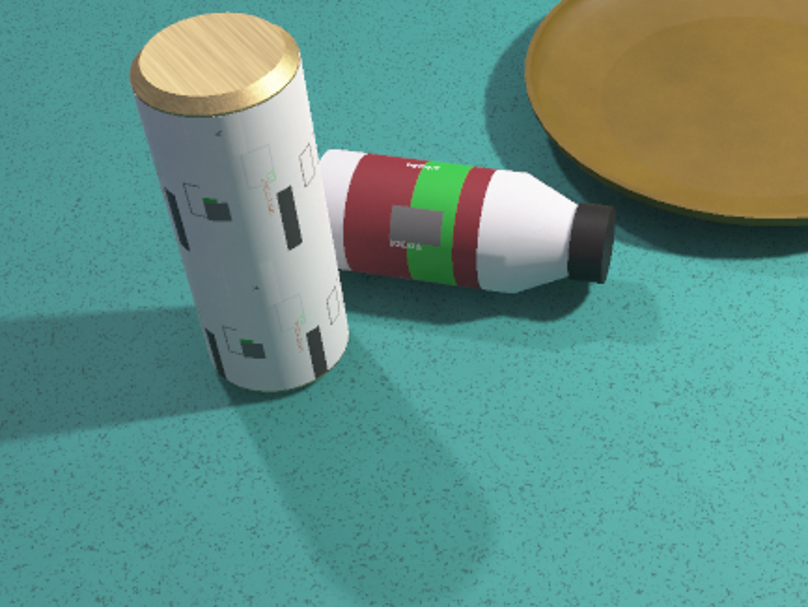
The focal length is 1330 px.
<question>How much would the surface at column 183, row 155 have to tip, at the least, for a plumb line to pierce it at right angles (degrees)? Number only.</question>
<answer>90</answer>
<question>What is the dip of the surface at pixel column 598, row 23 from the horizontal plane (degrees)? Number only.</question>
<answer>23</answer>
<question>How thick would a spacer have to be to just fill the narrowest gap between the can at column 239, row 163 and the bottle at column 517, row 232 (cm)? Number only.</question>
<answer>0.6</answer>
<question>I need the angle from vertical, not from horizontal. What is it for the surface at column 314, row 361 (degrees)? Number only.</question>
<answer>0</answer>
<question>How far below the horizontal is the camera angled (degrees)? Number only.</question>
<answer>45</answer>
